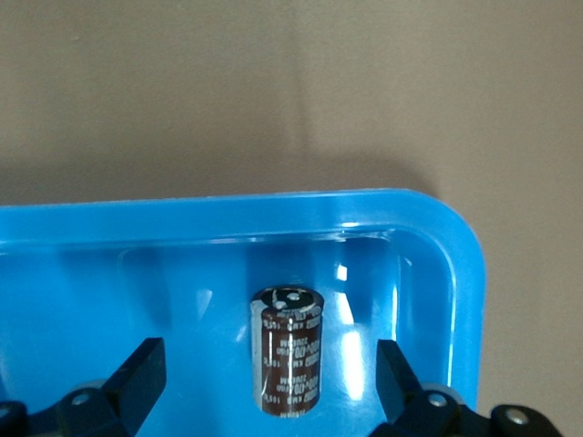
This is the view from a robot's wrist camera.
Prompt: Work out how far the brown electrolytic capacitor at (291, 349) is from the camera's viewpoint. I need it in cm. Don't use digits.
Response: Fourteen centimetres.

Prompt: Which has the lower depth value, the point at (376, 214) or the point at (334, 398)?
Response: The point at (376, 214).

Prompt: Out of the point at (360, 94) and the point at (204, 409), which one is the farther away?
Response: The point at (204, 409).

Prompt: Depth to the point at (429, 147), please. I need it in cm. Don't use digits.
Response: Fifteen centimetres.

Prompt: Can you tell me which is farther away, the point at (93, 339) or the point at (223, 56)?
Response: The point at (93, 339).

Prompt: How far apart, point to point, are the brown electrolytic capacitor at (291, 349) and the point at (334, 398) in cm? Don't use digits.
Response: Six centimetres.

Prompt: Can you measure the point at (204, 409) to the point at (429, 147) in cm? Don't use digits.
Response: Sixteen centimetres.

